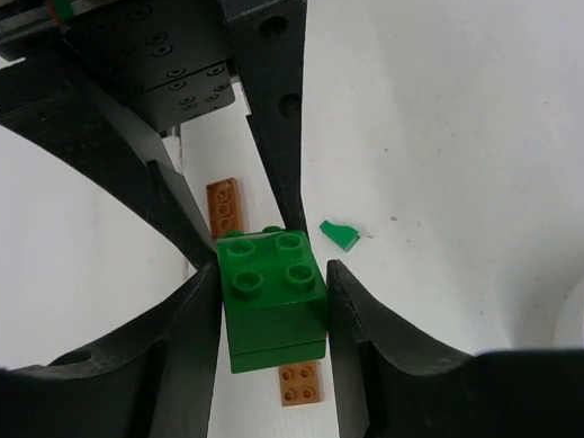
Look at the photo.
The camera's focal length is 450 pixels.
- From where this photo was taken, how far away is the spot at pixel (159,1)? Answer in cm. Answer in a sentence.
- The camera is separated from the spot at pixel (159,1) by 11.0 centimeters.
- Distance from camera to the spot at pixel (133,395): does it exceed 4 centimeters?
- yes
- Does the gap between the lens and the spot at pixel (493,410) exceed 6 centimeters?
- no
- Please compare the spot at pixel (257,185) and the spot at pixel (140,380) and say which is nearer to the camera. Answer in a sentence.
- The spot at pixel (257,185) and the spot at pixel (140,380) differ in depth, and the closer of them is the spot at pixel (140,380).
